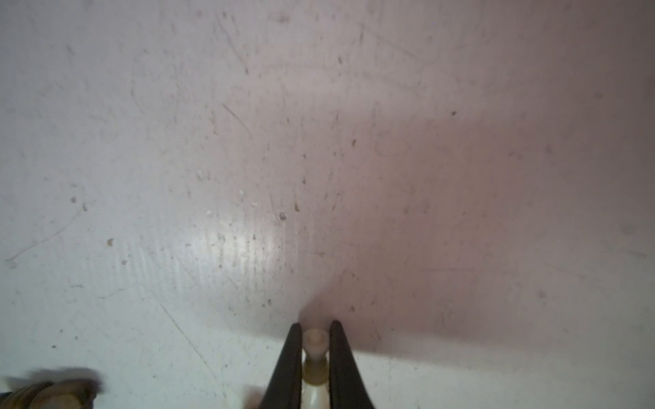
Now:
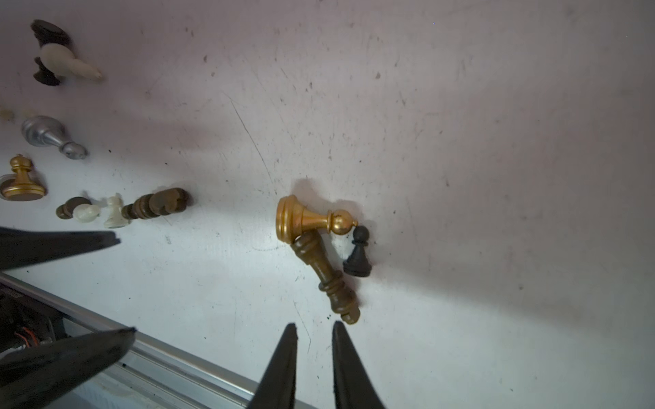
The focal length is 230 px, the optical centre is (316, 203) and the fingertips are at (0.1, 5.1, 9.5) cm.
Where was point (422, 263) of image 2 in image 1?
out of view
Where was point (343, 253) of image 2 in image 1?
out of view
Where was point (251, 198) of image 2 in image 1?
[191, 397]
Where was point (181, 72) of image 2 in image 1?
[68, 247]
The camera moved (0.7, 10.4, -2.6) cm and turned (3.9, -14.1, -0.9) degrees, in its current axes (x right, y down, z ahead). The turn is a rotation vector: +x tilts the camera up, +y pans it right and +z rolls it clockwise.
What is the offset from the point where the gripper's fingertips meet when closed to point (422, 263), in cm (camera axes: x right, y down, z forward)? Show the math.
Same point in image 1: out of view, so can't triangulate
Estimated depth: about 12.3 cm
Right of the camera: about 5.7 cm
Down from the camera: about 3.0 cm
Offset = (right, down, depth) - fingertips = (5.7, 3.0, 12.3) - (0.1, 5.1, 9.5) = (5.6, -2.1, 2.8) cm
Would closing now pinch that exact spot? no
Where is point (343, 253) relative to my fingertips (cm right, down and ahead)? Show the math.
Same point in image 1: out of view, so can't triangulate
Estimated depth: about 13.7 cm
Right of the camera: about 1.6 cm
Down from the camera: about 2.8 cm
Offset = (right, down, depth) - fingertips = (1.6, 2.8, 13.7) - (0.1, 5.1, 9.5) = (1.5, -2.3, 4.2) cm
Would closing now pinch that exact spot? no
